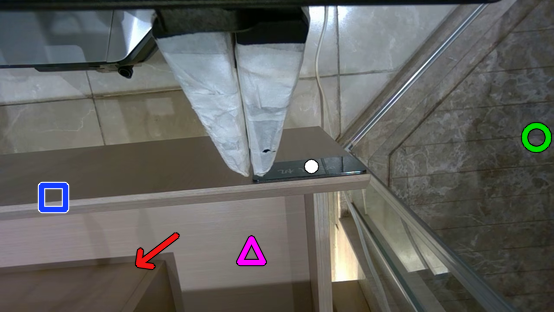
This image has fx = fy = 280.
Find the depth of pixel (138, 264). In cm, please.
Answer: 47.7 centimetres
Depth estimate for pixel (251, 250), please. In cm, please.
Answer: 47.5 centimetres
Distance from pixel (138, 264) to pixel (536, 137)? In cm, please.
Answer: 86.6 centimetres
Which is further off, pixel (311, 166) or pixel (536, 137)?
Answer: pixel (536, 137)
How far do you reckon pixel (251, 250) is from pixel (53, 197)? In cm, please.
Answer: 29.8 centimetres
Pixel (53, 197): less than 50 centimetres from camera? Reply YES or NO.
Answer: YES
